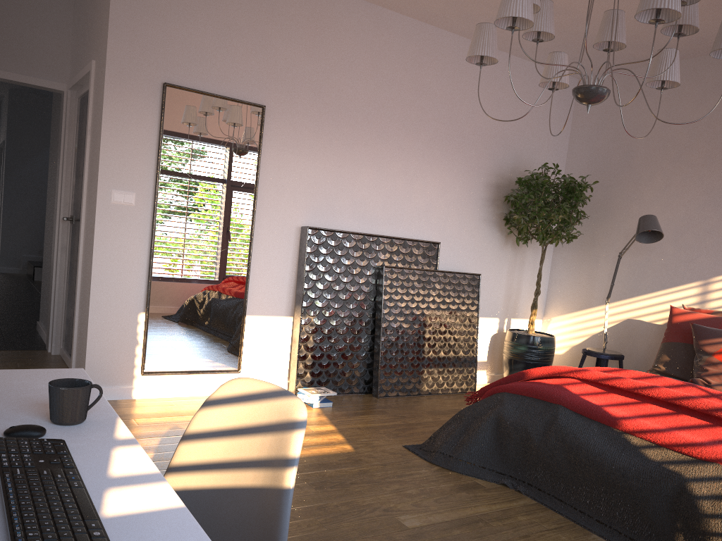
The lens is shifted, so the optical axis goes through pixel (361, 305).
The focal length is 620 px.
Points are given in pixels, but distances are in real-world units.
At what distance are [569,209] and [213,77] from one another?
300 cm

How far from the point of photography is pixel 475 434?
3.40 m

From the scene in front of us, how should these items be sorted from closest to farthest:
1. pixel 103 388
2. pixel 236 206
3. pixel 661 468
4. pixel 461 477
pixel 661 468 → pixel 461 477 → pixel 103 388 → pixel 236 206

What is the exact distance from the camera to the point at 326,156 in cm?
456

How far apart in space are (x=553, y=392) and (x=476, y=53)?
1753 mm

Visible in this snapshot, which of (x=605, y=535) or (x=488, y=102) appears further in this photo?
(x=488, y=102)

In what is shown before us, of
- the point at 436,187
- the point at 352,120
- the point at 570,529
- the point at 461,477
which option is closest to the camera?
the point at 570,529

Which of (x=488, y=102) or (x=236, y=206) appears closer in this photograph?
(x=236, y=206)

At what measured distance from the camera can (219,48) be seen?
403 centimetres

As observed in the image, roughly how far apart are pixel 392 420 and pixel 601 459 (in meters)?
1.65

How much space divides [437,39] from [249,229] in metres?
2.19

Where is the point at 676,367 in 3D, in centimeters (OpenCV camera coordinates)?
(211, 42, 417)

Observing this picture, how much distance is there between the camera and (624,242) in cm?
541

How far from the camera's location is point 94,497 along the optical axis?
3.14 feet

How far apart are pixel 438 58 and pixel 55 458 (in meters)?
4.63

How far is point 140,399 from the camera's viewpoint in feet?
13.4

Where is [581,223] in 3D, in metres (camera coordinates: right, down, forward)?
(1.84, -0.68, 5.21)

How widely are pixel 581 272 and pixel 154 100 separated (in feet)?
12.9

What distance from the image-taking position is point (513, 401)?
340 cm

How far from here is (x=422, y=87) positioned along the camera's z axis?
194 inches

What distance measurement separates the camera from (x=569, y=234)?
524cm

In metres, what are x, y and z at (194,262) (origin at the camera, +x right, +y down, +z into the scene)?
(-1.10, -0.28, 4.13)

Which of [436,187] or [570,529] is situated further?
[436,187]
